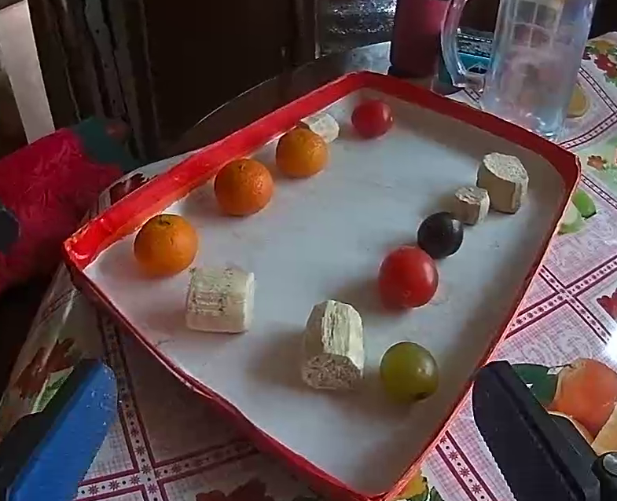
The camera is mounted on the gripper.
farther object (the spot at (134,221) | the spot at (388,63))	the spot at (388,63)
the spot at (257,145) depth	33 centimeters
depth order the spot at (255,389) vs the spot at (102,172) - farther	the spot at (102,172)
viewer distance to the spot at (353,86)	40 centimeters
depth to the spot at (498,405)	10 centimeters
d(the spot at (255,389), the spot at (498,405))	14 centimeters
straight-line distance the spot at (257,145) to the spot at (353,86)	12 centimeters
